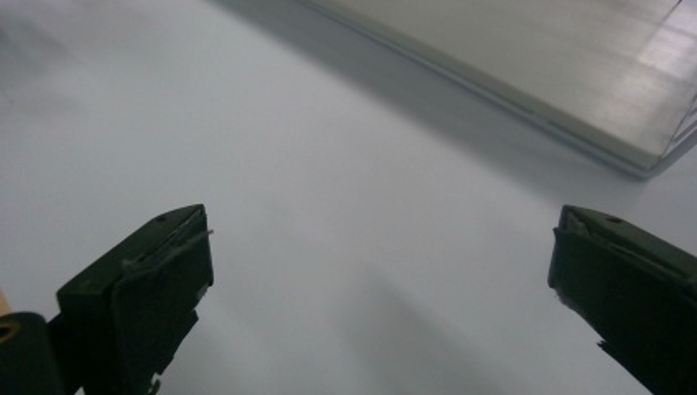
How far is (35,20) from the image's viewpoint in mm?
263

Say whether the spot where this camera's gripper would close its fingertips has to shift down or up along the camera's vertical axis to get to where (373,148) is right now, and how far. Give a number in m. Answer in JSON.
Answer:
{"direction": "up", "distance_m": 0.033}

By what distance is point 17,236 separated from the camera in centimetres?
16.5

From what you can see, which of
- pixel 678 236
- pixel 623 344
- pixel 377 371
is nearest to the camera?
pixel 623 344

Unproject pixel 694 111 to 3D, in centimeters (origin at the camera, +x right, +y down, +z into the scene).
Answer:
(17.5, -4.3, 17.9)

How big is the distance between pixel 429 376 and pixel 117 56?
0.269 meters

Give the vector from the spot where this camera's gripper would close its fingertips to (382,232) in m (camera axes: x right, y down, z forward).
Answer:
(0.007, 0.010, 0.053)

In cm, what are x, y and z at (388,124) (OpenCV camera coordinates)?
(2.3, -4.1, 20.3)

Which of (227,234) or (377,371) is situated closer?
(377,371)

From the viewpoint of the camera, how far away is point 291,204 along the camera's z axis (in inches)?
6.85

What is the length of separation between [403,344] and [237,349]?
6.4cm

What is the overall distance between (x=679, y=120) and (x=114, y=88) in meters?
0.319

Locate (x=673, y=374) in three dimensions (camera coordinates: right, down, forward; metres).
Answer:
(0.057, 0.031, 0.062)

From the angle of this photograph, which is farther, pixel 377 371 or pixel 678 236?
pixel 678 236

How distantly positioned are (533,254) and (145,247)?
0.501 ft

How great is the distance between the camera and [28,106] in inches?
8.40

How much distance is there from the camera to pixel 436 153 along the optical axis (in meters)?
0.191

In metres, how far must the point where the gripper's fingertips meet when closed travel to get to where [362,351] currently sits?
0.058

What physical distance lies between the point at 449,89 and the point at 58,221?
8.68 inches

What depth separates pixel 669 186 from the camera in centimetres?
17.9

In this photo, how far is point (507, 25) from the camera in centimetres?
22.9

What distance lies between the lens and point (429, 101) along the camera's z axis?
21.3 cm

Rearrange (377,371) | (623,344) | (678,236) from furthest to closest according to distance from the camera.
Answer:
(678,236), (377,371), (623,344)

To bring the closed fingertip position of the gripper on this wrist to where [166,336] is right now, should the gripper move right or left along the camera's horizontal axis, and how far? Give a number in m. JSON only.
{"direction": "left", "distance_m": 0.045}

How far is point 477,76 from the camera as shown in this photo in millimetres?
207

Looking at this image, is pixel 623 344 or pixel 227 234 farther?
pixel 227 234

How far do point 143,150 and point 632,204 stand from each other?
0.252 m
